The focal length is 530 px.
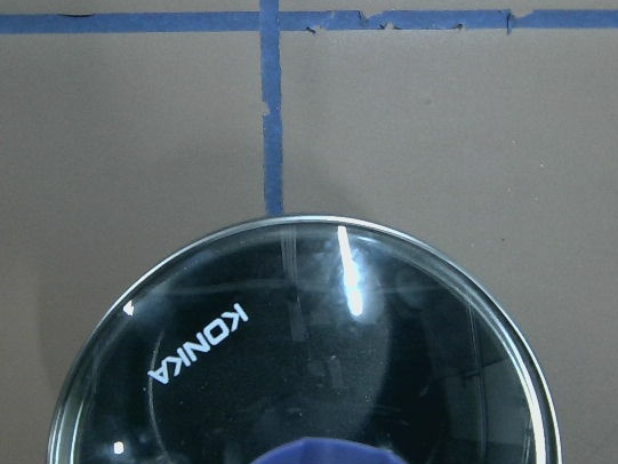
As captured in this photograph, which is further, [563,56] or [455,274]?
[563,56]

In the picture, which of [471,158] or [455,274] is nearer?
[455,274]

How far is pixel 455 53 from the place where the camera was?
0.280 m

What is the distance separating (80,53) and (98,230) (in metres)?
0.091

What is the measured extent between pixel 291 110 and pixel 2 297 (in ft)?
0.580

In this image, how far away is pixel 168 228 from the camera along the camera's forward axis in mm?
274

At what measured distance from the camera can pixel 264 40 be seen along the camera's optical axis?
273mm

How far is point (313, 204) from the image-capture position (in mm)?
278

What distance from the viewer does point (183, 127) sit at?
273 mm

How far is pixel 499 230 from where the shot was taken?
0.285 m

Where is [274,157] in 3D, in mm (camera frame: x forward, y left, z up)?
(276, 18, 39)

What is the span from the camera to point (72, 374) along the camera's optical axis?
22.0 cm

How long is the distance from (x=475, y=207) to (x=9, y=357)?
255mm

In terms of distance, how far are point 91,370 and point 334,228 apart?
0.116 meters

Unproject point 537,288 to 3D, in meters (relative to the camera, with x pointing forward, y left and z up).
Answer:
(0.287, -0.122, -0.030)

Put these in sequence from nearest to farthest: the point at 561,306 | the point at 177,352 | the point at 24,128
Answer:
the point at 177,352
the point at 24,128
the point at 561,306

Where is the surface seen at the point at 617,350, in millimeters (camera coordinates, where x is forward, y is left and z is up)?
(291, -167, -64)

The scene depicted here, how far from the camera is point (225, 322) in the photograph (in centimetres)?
22.5

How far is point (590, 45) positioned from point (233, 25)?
190 mm

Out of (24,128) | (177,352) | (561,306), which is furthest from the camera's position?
(561,306)

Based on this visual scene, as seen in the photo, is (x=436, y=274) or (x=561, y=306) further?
(x=561, y=306)

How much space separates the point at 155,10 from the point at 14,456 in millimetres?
241

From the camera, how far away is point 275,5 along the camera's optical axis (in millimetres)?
273
